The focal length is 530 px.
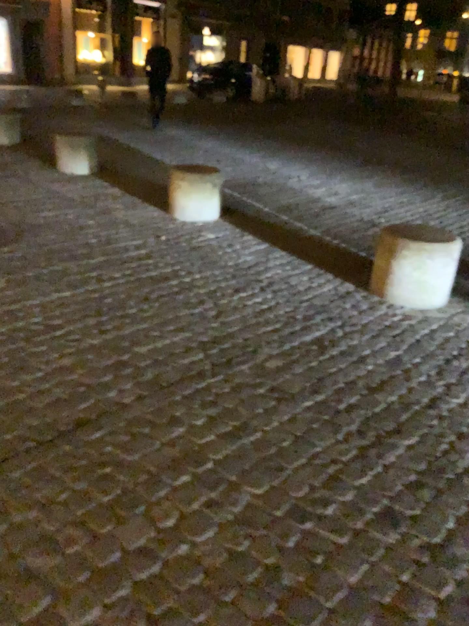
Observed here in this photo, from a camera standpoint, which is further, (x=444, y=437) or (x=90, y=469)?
(x=444, y=437)

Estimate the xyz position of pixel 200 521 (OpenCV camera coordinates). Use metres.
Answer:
(-0.10, 0.67, 1.65)

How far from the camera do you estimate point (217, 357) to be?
260 centimetres

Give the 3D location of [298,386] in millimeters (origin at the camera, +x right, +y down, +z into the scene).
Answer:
(295, 367, 2404)

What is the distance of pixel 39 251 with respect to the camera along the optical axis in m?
3.78

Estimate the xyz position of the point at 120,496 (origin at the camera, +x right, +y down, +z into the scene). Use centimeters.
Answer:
(-37, 62, 172)

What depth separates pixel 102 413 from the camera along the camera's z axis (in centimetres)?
211

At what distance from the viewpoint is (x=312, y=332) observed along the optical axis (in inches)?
115

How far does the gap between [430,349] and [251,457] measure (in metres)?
1.41

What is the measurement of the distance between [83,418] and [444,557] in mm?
1363

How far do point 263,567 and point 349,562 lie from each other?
0.26m

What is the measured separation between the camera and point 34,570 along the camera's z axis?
1468mm

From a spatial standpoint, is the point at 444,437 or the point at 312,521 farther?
the point at 444,437

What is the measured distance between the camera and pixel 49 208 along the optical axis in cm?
488

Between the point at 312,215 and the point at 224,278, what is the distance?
1.75m

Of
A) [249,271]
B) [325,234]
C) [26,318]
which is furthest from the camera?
[325,234]

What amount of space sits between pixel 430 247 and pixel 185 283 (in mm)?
1565

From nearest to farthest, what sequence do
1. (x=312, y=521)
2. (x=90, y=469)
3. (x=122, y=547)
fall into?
(x=122, y=547), (x=312, y=521), (x=90, y=469)

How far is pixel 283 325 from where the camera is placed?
9.79 feet

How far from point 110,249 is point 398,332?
7.09 ft

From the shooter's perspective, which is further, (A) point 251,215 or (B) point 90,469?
(A) point 251,215

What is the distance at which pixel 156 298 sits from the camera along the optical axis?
319 cm

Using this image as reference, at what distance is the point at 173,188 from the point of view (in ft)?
15.8
